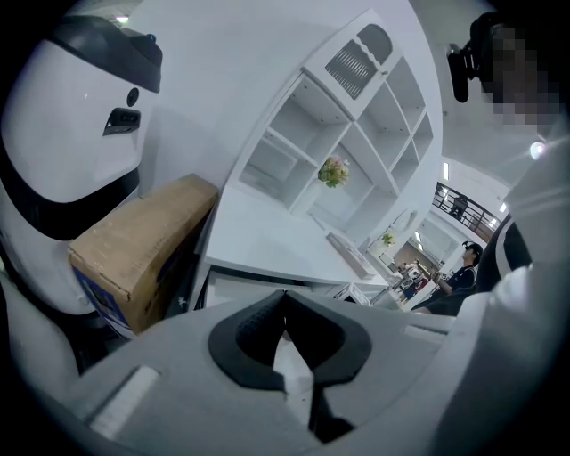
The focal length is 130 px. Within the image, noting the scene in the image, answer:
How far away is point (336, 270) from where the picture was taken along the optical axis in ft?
1.404

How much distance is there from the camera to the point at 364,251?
58.12 inches

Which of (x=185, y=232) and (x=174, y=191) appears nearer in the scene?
(x=185, y=232)

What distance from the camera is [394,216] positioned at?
4.635 feet

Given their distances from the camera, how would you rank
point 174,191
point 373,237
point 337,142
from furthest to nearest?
1. point 373,237
2. point 337,142
3. point 174,191

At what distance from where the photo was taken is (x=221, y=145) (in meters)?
0.589

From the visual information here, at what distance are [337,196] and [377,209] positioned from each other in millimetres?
359

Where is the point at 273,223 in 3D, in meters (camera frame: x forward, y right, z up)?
(0.449, -0.040, 0.012)

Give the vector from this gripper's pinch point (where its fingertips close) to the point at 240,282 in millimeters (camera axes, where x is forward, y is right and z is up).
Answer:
(216, -128, -94)

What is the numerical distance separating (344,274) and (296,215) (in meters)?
0.354

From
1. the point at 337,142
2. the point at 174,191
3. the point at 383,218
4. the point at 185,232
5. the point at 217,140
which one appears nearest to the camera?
the point at 185,232

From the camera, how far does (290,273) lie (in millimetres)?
279

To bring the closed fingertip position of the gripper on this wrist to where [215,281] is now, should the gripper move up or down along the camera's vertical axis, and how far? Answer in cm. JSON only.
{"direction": "down", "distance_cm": 7.8}

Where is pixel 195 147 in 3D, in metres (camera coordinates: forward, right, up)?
(0.554, -0.464, 0.408)

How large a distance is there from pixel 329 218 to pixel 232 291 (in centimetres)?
94.6

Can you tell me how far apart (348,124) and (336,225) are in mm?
811

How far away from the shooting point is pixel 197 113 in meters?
0.470

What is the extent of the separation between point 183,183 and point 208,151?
23.7cm

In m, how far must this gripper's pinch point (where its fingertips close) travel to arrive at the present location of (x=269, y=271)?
0.151

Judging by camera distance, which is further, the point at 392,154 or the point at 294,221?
the point at 392,154

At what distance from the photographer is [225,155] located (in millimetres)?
619

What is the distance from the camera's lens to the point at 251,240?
0.297 meters

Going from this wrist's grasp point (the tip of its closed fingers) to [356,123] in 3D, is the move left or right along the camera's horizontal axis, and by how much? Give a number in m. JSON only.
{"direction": "right", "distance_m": 0.305}

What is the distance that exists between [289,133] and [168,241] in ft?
2.383

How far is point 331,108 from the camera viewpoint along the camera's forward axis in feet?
1.449

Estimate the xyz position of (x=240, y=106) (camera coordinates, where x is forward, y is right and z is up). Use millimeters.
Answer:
(511, -226, 594)

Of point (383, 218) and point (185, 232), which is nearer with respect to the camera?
point (185, 232)
